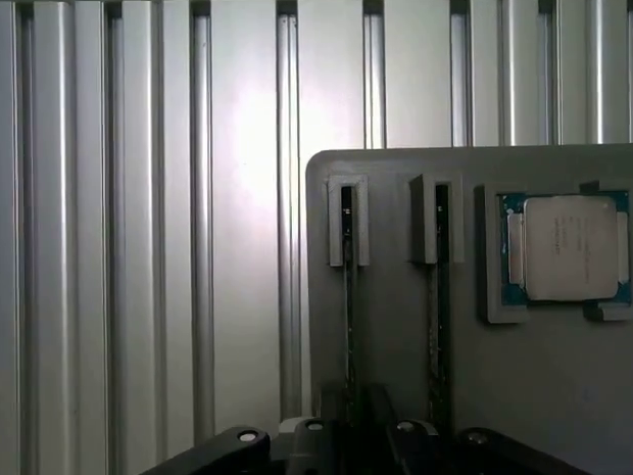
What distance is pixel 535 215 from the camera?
161 millimetres

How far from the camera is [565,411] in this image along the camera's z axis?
0.172 metres

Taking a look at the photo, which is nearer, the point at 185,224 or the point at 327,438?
the point at 327,438

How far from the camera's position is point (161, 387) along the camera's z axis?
0.599ft

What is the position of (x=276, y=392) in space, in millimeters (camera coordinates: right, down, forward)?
(-18, 70, 180)

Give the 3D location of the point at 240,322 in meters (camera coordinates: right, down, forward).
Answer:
(-0.034, 0.038, 0.181)

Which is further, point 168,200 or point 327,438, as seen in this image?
point 168,200

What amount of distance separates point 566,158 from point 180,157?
0.172 metres

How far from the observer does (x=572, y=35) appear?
0.604 feet

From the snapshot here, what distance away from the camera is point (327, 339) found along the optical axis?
0.175 m

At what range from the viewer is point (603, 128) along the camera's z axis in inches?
7.15

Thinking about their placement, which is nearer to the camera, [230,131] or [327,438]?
[327,438]

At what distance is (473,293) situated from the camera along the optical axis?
17.3cm

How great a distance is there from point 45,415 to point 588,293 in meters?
0.242

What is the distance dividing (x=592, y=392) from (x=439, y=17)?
18.1 cm

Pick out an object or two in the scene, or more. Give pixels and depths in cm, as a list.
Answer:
- ribbed aluminium table (147, 249): 18.3 cm
- grey holder (402, 402): 17.3 cm
- square metallic processor chip (566, 249): 16.0 cm

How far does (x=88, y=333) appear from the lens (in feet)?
0.597
